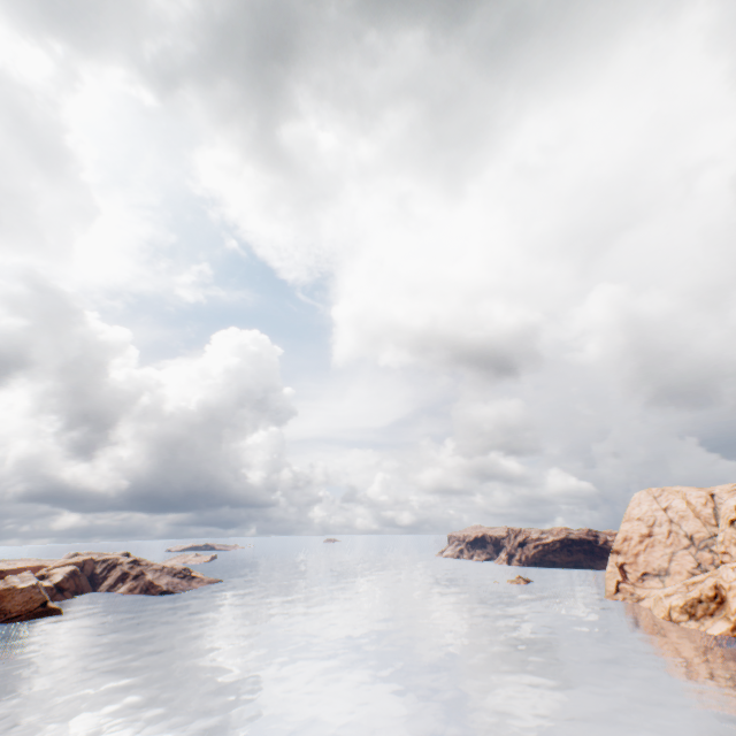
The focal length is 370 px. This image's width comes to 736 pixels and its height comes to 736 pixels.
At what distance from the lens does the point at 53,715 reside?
42406mm

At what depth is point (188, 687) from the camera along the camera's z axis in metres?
49.2

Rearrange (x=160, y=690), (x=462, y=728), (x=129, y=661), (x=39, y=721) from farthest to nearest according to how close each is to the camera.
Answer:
(x=129, y=661) > (x=160, y=690) > (x=39, y=721) > (x=462, y=728)

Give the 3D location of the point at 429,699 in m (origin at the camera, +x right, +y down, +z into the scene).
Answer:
(7.48, 40.32, 44.72)

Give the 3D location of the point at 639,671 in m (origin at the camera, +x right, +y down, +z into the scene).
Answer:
(38.39, 42.77, 51.94)

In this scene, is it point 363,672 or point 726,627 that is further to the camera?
point 726,627

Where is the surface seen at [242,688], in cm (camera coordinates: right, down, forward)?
(-1662, 4226, 4856)

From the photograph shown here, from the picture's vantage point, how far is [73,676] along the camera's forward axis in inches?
2085

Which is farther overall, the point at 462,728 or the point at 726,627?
the point at 726,627

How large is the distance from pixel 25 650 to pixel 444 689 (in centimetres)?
7204

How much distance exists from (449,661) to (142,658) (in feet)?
161

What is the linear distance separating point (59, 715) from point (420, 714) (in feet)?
136

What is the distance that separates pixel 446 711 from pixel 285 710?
18616 millimetres

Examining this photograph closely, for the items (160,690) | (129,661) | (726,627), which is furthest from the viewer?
(726,627)

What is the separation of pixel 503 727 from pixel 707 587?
63564mm

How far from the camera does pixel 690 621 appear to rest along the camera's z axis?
236 feet

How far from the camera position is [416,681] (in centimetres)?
4978

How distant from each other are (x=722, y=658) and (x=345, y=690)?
189 feet

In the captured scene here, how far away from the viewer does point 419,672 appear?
173 feet

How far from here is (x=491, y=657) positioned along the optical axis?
5791 cm

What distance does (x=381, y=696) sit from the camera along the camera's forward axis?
150 feet

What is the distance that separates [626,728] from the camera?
3809 cm

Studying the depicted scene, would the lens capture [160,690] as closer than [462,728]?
No
